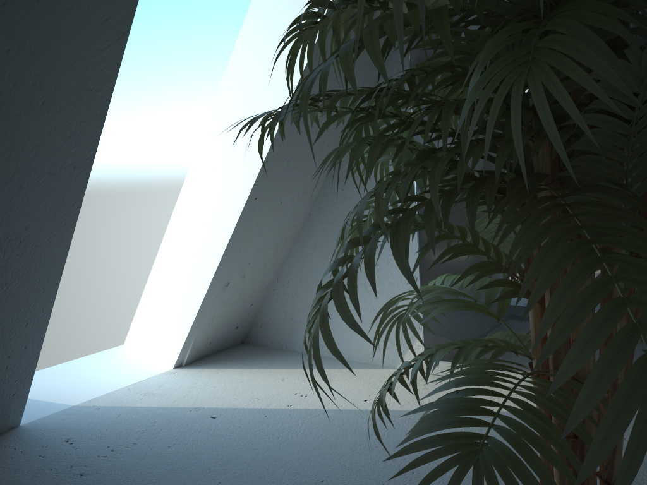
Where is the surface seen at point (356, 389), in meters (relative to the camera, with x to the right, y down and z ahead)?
(0.12, 0.55, 2.10)

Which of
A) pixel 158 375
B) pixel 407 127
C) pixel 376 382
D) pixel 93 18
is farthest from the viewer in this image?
pixel 158 375

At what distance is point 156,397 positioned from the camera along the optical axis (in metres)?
2.16

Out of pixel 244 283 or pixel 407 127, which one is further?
pixel 244 283

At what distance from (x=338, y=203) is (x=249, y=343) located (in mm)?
918

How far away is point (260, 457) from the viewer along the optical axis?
1626 millimetres

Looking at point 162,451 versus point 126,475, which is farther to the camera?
point 162,451

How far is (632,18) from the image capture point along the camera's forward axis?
45 centimetres

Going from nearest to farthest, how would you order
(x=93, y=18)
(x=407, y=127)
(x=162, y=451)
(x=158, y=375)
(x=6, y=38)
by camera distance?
(x=407, y=127)
(x=6, y=38)
(x=93, y=18)
(x=162, y=451)
(x=158, y=375)

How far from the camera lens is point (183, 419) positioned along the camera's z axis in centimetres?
194

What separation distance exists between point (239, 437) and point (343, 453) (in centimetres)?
35

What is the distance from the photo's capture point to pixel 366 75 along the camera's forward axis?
6.99ft

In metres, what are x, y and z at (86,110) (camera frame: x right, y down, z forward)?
(-0.58, -0.33, 1.38)

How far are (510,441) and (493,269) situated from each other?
25 centimetres

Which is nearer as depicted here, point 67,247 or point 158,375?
point 67,247

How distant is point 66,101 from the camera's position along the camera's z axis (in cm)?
133

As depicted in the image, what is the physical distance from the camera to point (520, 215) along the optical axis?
581 mm

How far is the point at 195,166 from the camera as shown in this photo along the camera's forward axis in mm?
2240

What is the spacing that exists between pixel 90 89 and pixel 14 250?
49cm

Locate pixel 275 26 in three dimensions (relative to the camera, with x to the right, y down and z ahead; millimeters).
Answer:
(-165, -735, 1908)

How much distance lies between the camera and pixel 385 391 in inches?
31.3

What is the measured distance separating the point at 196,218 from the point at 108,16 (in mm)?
1092

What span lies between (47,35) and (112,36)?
5.9 inches
